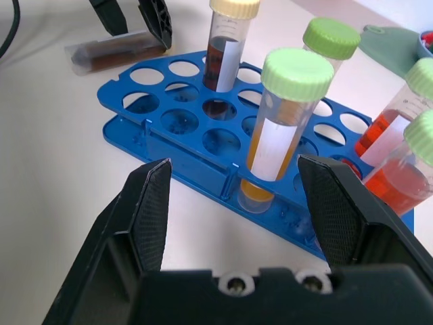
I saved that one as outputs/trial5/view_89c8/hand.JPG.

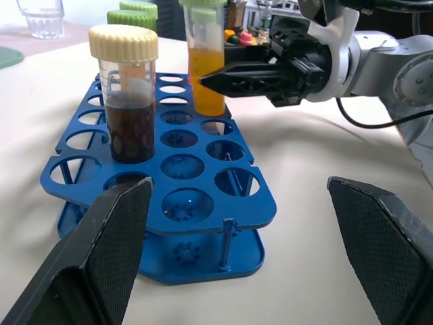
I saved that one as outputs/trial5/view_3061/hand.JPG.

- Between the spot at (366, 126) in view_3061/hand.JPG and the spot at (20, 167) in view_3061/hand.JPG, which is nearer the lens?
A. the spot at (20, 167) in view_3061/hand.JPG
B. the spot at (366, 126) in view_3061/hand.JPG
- A
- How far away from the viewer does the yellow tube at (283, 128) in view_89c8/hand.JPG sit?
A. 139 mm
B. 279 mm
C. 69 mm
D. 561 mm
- A
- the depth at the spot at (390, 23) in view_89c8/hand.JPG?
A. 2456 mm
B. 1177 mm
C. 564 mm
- C
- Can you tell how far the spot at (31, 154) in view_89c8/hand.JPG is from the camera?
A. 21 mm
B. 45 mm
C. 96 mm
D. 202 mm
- D
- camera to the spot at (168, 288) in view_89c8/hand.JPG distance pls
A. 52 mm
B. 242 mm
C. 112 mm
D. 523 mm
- A
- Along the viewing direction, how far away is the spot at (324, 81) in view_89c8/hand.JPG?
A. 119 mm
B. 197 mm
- A
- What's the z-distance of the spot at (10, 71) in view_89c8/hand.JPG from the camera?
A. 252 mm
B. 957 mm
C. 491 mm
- A
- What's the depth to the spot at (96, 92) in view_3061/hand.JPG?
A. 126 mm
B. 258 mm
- B
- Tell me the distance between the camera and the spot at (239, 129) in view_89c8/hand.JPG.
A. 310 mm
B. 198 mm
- B
